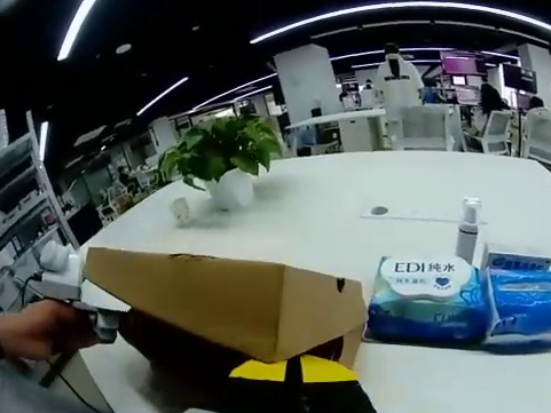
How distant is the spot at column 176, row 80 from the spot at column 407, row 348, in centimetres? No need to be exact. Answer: 572 cm
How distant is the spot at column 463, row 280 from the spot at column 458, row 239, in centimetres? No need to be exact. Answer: 9 cm
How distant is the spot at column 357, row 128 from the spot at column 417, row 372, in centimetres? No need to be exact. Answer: 318 cm
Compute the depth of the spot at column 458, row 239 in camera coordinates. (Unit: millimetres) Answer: 254 mm
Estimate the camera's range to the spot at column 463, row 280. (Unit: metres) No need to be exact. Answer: 0.19 m
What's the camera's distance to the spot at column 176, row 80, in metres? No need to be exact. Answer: 4.50 m
